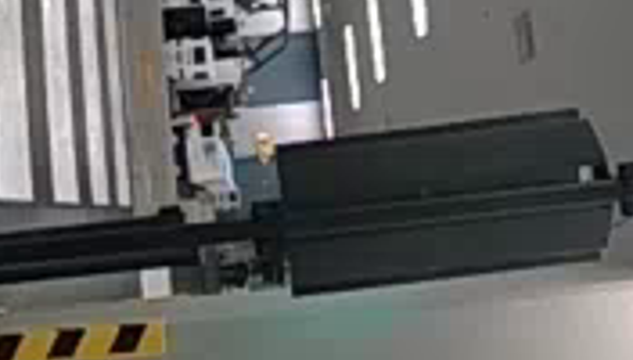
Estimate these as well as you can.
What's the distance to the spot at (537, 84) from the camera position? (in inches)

166.1 in

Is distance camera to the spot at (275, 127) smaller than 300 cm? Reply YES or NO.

NO

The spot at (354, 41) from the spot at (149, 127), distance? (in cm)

188.8 cm

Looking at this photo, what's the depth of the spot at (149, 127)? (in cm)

657.1 cm

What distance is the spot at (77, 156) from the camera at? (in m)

4.642 m

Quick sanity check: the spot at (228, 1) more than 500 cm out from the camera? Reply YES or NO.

YES

